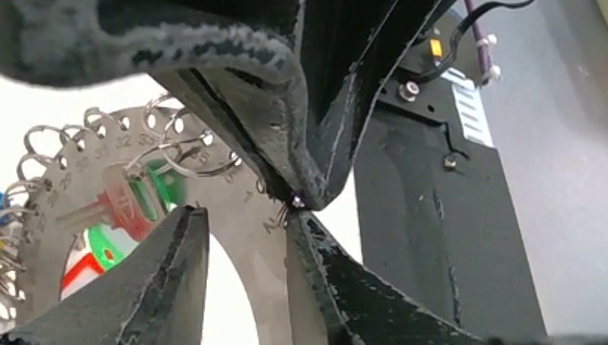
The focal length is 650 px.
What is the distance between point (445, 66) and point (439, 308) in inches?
7.07

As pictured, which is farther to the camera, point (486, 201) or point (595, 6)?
point (595, 6)

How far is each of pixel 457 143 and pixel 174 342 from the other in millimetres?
387

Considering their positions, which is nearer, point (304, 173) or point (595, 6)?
point (304, 173)

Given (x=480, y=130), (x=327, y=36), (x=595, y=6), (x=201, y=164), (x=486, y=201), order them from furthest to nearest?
1. (x=595, y=6)
2. (x=480, y=130)
3. (x=486, y=201)
4. (x=201, y=164)
5. (x=327, y=36)

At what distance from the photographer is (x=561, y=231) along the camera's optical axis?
46.3cm

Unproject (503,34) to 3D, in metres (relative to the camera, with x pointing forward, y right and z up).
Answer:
(0.573, 0.173, 0.121)

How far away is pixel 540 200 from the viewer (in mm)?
470

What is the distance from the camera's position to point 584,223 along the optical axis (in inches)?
18.96

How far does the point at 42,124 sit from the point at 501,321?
275 mm

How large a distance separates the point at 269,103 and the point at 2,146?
0.734ft

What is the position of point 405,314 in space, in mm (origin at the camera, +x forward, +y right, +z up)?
(87, 13, -18)

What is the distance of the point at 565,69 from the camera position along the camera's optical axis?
1.965 ft

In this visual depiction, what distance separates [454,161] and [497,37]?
0.594ft

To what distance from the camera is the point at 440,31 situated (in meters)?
0.510

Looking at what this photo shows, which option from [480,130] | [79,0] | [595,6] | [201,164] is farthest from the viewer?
[595,6]

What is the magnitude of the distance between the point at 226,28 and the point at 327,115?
61 millimetres

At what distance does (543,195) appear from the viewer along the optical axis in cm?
47.5

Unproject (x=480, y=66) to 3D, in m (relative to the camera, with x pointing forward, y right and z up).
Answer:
(0.524, 0.140, 0.085)

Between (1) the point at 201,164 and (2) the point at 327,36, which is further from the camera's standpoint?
(1) the point at 201,164

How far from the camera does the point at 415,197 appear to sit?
404 mm

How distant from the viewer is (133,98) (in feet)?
1.058

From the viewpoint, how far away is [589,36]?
0.661 m
